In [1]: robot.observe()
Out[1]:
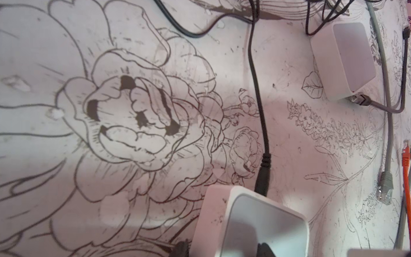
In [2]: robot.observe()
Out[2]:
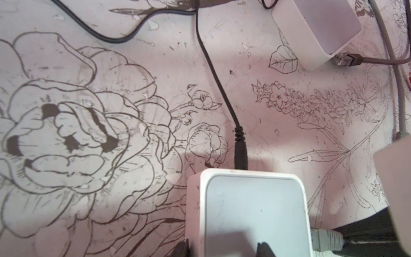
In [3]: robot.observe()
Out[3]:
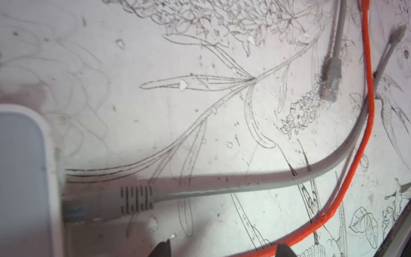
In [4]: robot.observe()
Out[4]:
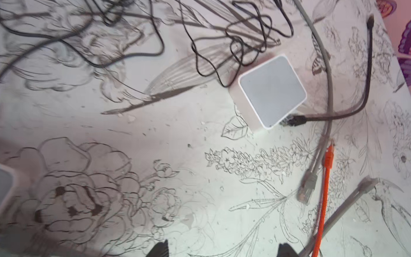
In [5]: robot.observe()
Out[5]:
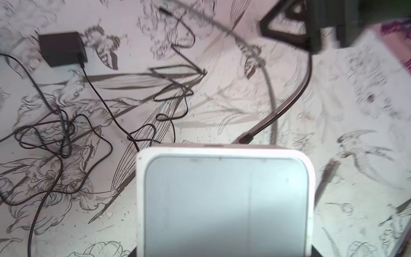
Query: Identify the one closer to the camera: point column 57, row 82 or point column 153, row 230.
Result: point column 153, row 230
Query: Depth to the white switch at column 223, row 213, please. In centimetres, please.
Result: 7.0
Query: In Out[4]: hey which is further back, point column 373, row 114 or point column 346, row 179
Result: point column 373, row 114
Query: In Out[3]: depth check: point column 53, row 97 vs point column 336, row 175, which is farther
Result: point column 336, row 175
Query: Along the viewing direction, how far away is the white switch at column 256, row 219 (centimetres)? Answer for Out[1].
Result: 9.3
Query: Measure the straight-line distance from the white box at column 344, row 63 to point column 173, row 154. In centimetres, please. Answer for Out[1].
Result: 18.8
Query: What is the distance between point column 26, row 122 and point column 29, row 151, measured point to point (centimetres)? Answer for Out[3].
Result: 1.1
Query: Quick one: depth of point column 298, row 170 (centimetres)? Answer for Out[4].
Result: 25.6
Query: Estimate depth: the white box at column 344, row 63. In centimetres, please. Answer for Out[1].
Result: 18.4
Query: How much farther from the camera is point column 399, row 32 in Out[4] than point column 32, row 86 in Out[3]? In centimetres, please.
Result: 45.0
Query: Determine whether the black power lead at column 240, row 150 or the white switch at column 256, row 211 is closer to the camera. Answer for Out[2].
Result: white switch
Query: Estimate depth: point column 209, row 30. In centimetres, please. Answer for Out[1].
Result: 12.9
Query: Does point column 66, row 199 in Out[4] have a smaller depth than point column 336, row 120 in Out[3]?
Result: yes
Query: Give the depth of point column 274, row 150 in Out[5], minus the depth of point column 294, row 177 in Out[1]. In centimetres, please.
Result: -7.7
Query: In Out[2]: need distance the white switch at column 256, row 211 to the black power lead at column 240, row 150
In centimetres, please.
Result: 3.8
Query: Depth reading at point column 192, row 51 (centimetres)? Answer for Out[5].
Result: 36.8
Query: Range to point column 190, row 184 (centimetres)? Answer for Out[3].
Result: 11.6
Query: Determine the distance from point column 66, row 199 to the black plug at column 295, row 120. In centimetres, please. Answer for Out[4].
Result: 26.0
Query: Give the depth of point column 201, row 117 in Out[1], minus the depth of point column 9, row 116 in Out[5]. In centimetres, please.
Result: -16.6
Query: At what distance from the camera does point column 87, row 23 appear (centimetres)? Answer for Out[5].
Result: 35.2
